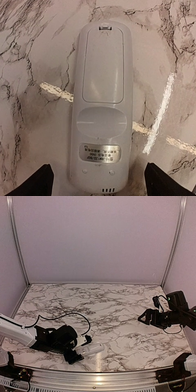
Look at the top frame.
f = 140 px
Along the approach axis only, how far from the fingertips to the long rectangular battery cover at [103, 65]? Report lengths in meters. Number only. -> 0.032
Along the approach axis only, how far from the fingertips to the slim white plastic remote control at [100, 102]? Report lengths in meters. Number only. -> 0.019
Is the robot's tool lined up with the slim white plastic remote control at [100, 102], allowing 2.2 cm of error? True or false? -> False.
